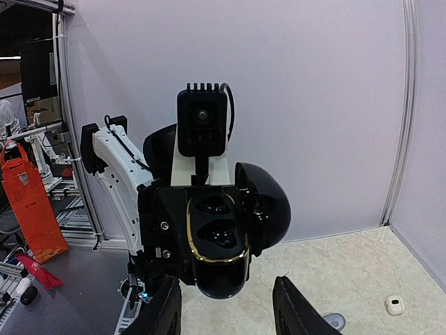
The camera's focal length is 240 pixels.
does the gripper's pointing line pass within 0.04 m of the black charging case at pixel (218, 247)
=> yes
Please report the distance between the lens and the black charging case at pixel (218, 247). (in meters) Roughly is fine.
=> approximately 0.08 m
